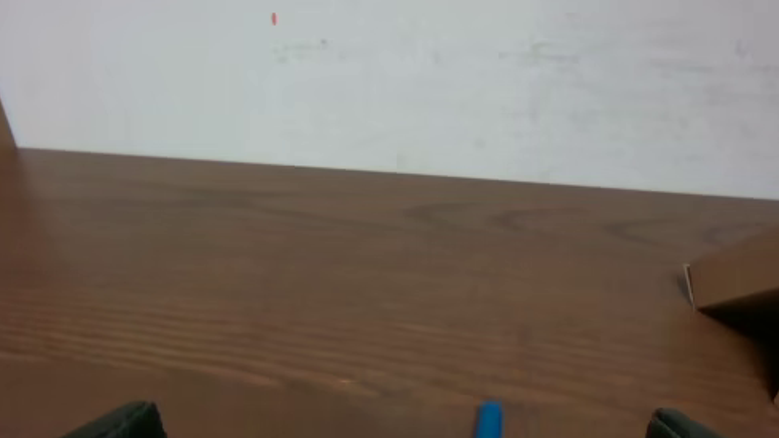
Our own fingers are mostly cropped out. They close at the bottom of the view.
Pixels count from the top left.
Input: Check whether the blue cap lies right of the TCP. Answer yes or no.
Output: Yes
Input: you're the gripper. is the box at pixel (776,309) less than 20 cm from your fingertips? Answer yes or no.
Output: No
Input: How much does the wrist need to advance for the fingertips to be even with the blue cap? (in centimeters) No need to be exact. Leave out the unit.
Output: 16
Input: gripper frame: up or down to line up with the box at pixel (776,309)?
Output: down
